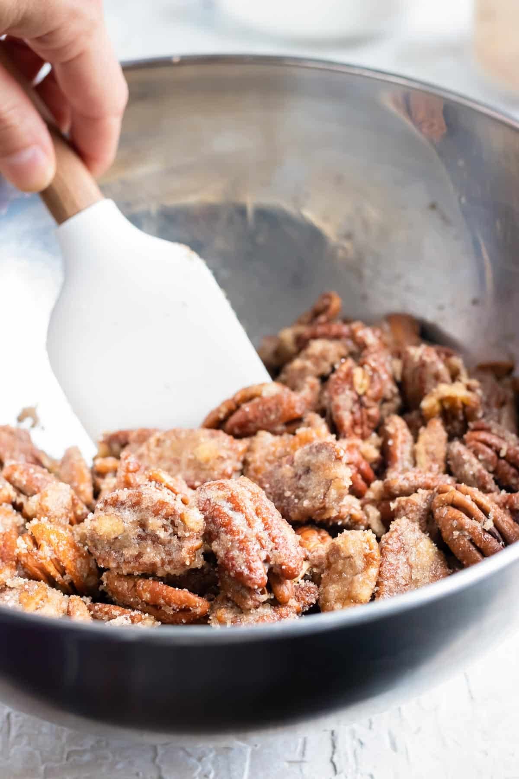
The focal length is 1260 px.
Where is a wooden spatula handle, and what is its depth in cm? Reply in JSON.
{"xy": [69, 183], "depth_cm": 38.8}
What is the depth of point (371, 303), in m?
0.437
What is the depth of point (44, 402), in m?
0.407
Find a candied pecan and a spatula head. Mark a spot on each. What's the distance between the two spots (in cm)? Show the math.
Candied pecan: at (248, 533), depth ≈ 31.4 cm
Spatula head: at (143, 329), depth ≈ 38.9 cm
Gap in the image plane ≈ 6.4 cm
Depth gap = 38.9 - 31.4 = 7.5 cm
Straight-line distance = sqrt(gap in the image plane^2 + depth gap^2) = sqrt(6.4^2 + 7.5^2) = 9.9 cm
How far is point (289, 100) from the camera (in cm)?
42.9
